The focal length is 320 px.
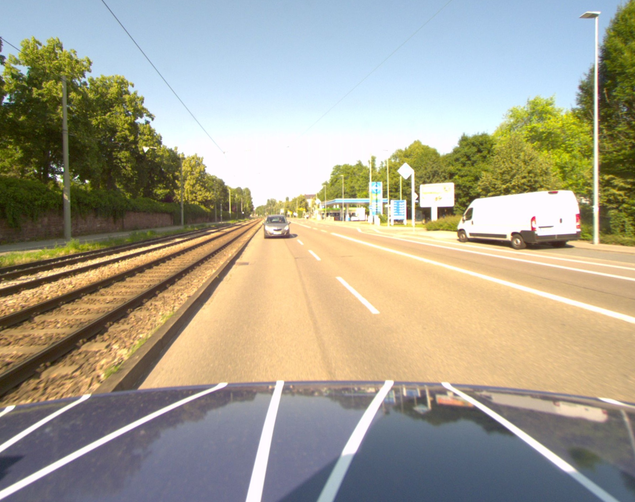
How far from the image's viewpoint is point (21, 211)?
49.2 ft

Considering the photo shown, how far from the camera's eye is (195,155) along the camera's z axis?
67.5m

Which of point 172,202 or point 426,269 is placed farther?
point 172,202

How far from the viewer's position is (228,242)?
19870 mm

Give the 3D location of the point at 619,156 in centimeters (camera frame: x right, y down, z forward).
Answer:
(1254, -404, 1488)

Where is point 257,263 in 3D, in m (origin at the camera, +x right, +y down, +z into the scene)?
(-2.19, 0.42, 11.35)

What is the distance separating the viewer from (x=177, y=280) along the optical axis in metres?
7.89

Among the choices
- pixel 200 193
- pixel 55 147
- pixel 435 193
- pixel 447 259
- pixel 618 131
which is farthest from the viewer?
pixel 200 193

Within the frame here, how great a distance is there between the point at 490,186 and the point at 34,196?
33.3m

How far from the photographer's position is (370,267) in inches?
403

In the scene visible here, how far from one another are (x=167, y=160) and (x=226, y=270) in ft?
130

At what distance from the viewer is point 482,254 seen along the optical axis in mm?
14375

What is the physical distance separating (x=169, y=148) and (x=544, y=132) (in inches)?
2036

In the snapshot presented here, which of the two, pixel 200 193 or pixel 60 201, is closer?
pixel 60 201

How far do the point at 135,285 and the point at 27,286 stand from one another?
2.90 meters

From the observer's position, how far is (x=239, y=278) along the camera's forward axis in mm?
8780

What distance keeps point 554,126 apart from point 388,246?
3419 centimetres

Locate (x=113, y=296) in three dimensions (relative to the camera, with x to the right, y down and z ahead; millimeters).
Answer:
(-4548, 1009, 6801)

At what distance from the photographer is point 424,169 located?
43.9 m

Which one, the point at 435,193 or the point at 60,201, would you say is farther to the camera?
the point at 435,193

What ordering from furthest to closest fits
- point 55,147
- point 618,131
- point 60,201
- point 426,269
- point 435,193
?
point 435,193, point 55,147, point 60,201, point 618,131, point 426,269

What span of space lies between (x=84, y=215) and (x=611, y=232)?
104 ft

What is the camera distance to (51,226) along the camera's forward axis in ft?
57.9
